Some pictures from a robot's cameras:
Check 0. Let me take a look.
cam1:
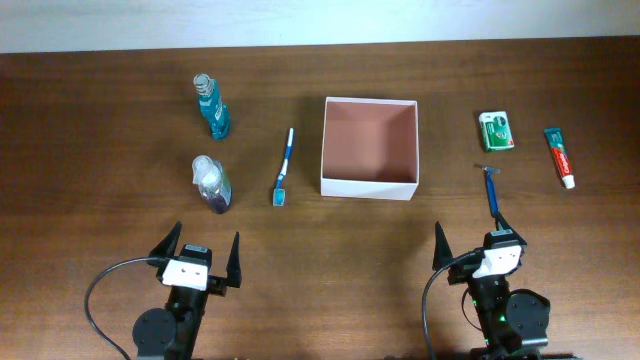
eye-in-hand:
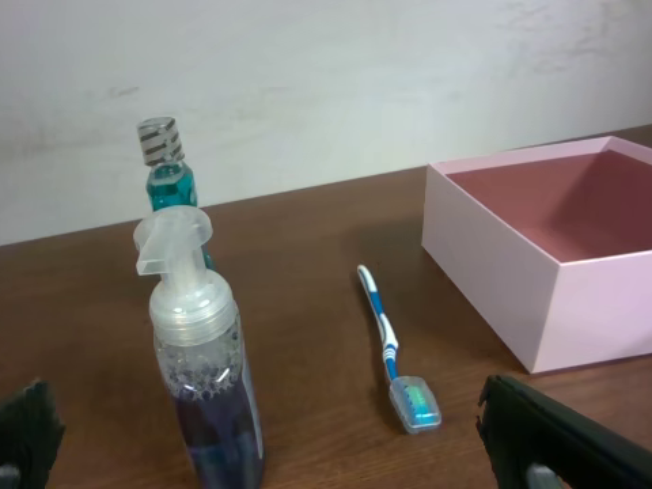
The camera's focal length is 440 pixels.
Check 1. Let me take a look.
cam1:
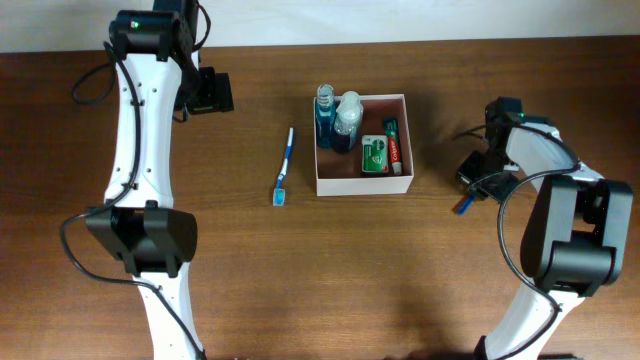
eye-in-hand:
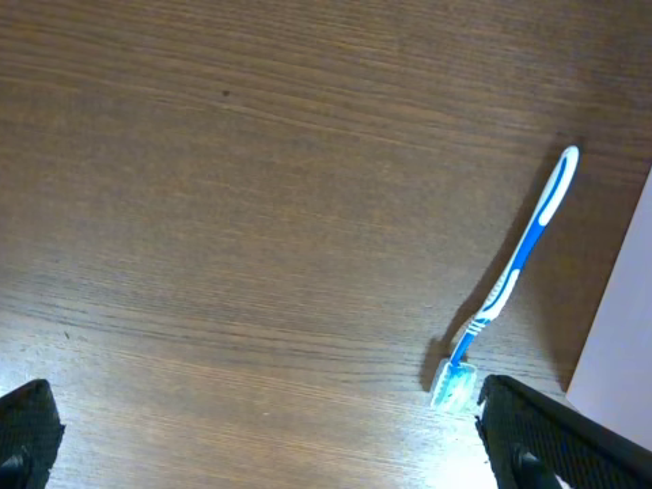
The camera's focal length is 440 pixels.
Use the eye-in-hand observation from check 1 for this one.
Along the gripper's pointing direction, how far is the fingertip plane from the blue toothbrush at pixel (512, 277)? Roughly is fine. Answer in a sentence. Ignoring sideways offset, the blue toothbrush at pixel (512, 277) is ahead of the fingertips along the gripper's axis by 17 centimeters.
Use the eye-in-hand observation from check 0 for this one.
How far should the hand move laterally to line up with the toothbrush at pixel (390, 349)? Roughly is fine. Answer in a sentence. The left/right gap between the gripper fingers and the toothbrush at pixel (390, 349) measures 9 centimeters to the right.
